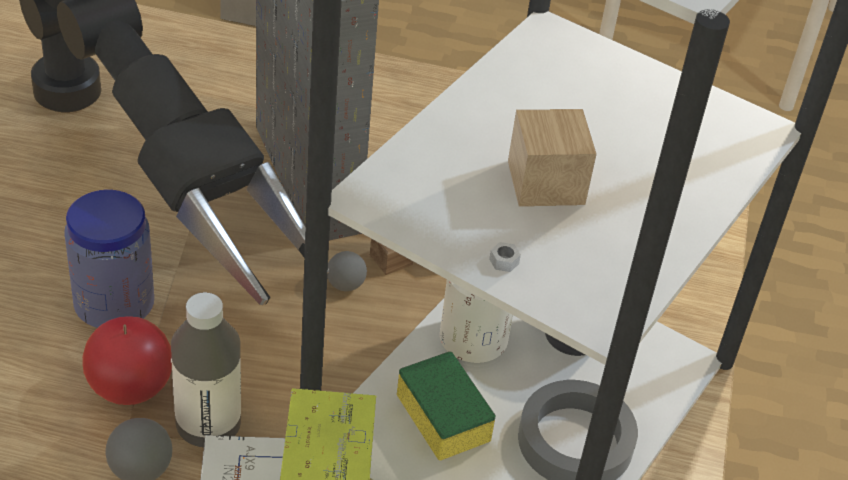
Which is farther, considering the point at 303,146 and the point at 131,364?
the point at 303,146

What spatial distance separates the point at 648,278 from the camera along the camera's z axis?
3.057ft

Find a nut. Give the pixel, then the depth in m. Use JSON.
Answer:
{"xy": [507, 252], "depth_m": 1.069}

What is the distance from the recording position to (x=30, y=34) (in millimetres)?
1697

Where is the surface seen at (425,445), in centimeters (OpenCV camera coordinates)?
(0.1, 18.5, 130.8)

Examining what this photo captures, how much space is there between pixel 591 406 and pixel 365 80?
0.369 metres

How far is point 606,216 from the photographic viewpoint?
1.111m

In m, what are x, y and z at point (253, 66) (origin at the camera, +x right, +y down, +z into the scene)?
(-0.198, -0.202, 1.689)

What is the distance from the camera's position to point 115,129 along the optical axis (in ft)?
5.219

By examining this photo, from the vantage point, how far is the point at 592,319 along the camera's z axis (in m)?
1.034

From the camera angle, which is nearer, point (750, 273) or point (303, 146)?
point (750, 273)

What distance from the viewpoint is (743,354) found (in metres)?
2.351

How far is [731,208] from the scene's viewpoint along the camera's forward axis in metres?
1.130

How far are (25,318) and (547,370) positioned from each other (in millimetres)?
500

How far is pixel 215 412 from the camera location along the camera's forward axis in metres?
1.263

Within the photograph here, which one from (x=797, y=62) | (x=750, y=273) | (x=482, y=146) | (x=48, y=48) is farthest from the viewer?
(x=797, y=62)

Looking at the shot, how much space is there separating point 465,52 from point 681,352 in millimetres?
1535

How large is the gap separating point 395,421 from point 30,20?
0.597 m
